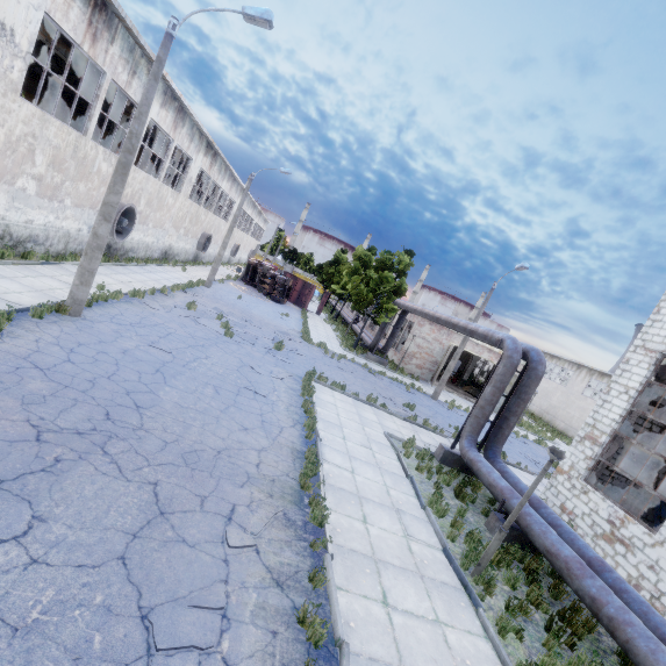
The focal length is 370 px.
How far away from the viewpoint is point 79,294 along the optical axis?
1128 centimetres

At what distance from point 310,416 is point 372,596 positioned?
582 cm

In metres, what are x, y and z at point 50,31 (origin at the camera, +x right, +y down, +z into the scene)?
(-11.56, -12.27, 15.41)

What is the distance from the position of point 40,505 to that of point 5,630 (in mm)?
1715

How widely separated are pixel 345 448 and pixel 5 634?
28.3 ft

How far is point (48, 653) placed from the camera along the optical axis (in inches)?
134

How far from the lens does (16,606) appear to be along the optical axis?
369cm

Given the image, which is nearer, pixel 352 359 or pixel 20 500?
pixel 20 500

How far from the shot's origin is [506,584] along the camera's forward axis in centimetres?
806

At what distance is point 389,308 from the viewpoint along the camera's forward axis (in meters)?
29.2

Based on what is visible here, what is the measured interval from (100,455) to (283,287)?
1291 inches

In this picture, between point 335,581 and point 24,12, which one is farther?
point 24,12

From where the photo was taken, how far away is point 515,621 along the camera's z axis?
7.08 m

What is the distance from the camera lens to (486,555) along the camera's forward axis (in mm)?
7675

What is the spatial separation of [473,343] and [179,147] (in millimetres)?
27227

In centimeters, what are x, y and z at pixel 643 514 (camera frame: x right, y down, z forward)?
(1235, 725, 1480)

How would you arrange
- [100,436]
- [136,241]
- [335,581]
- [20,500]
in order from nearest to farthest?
[20,500], [335,581], [100,436], [136,241]

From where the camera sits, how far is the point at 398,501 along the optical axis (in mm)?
9536

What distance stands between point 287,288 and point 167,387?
29.2 metres

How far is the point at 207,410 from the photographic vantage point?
9.54 meters

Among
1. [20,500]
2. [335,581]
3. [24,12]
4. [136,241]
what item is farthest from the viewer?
[136,241]

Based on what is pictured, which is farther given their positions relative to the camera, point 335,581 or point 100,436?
point 100,436

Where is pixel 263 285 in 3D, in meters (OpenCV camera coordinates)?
(-7.79, -5.21, 41.25)
